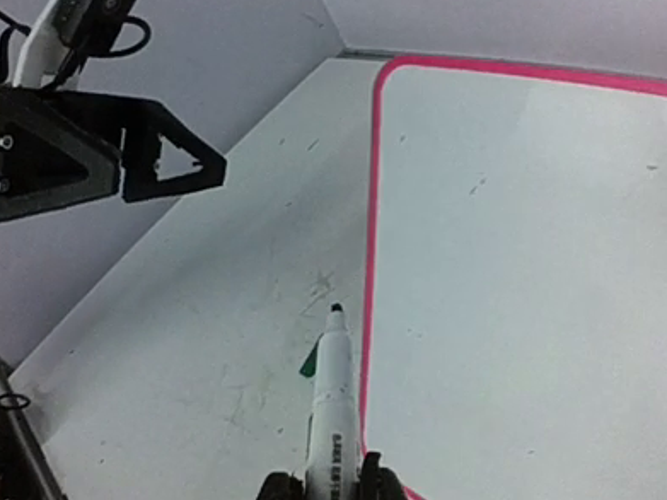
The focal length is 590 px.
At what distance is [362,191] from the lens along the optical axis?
0.659 m

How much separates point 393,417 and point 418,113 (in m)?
0.194

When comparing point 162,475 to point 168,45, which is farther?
point 168,45

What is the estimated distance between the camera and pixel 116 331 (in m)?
0.691

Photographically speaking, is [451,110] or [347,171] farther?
[347,171]

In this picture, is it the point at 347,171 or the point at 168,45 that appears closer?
the point at 347,171

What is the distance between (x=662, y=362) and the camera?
0.224 meters

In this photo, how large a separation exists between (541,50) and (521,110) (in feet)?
1.695

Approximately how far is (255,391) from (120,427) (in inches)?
6.55

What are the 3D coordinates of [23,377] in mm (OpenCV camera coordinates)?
(-420, 181, 714)

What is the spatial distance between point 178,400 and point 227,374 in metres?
0.060

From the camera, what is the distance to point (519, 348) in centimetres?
28.1

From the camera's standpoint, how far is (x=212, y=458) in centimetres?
49.9

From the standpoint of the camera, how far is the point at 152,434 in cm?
54.9

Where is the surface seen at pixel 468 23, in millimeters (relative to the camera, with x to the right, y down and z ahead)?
(185, -307, 746)

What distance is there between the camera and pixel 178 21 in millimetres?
783

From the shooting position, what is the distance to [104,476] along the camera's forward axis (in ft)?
1.758
